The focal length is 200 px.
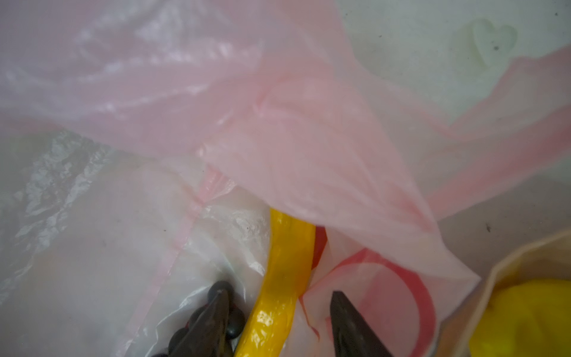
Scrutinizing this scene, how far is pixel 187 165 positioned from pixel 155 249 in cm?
6.3

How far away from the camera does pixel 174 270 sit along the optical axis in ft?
0.49

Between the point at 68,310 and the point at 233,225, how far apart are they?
0.452ft

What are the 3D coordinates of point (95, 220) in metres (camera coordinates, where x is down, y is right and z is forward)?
(0.022, -0.140, 0.152)

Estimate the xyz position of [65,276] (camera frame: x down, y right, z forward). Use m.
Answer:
(0.061, -0.161, 0.150)

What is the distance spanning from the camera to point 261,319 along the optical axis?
4.44 inches

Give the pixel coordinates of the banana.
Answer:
(284, 271)

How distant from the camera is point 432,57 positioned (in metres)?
0.15

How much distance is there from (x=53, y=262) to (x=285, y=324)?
180 mm

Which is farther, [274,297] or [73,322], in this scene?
[73,322]

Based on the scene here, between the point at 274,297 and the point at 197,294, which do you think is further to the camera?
the point at 197,294

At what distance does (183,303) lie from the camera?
148 mm

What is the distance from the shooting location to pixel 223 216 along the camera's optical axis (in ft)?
0.49

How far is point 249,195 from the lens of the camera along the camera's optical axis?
0.492 feet

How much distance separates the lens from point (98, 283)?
0.491 feet

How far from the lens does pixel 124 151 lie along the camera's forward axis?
153 millimetres

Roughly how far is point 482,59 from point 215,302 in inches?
9.32

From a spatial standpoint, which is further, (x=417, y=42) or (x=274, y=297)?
(x=417, y=42)
